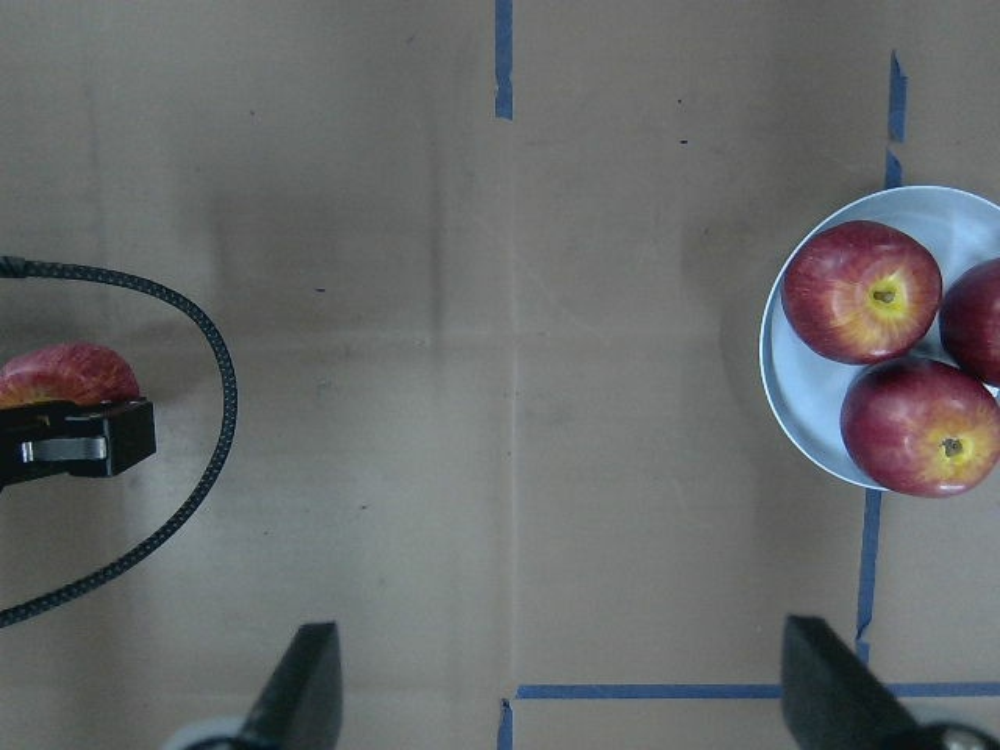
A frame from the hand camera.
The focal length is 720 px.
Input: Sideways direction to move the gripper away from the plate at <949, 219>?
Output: left
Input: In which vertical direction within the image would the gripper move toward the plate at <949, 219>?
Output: up
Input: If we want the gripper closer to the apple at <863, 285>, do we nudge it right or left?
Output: right
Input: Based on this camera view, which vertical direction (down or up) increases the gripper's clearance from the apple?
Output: down
